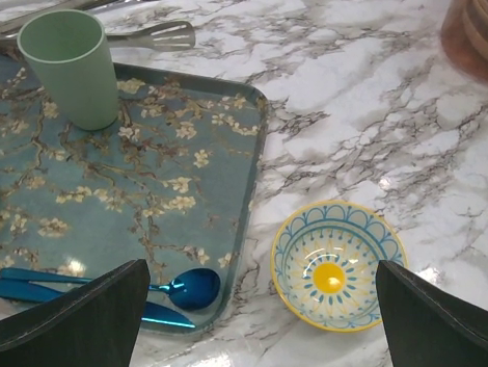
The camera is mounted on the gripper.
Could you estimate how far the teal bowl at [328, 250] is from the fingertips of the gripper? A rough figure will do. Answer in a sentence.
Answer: Distance is 27 centimeters.
